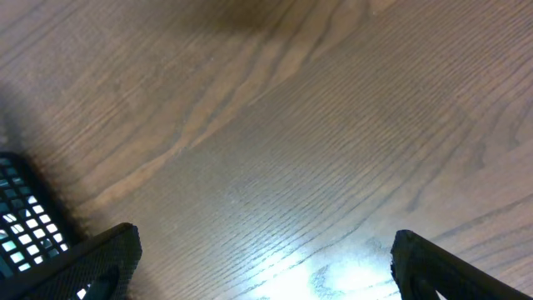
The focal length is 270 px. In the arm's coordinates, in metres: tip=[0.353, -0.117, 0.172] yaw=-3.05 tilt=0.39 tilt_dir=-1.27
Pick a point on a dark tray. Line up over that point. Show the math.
Dark tray: pixel (25, 207)
Where the gripper would land: (280, 174)
Error right in the picture ≈ -0.255 m
Error up in the picture ≈ -0.034 m
Picture right, in the arm's axes = (cos(yaw), sin(yaw)) = (cos(-3.05), sin(-3.05)) = (-0.996, -0.091)
Picture up, in the arm's axes = (-sin(yaw), cos(yaw)) = (0.091, -0.996)
Move = error right × picture right + error up × picture up = -0.255 × (-0.996, -0.091) + (-0.034) × (0.091, -0.996) = (0.251, 0.057) m
Goal = tip + move = (0.353, -0.117) + (0.251, 0.057) = (0.604, -0.060) m
Distance to move = √(0.251² + 0.057²) = 0.257 m
Lined up before the move (within 0.02 m)? 0.257 ≥ 0.02, so no
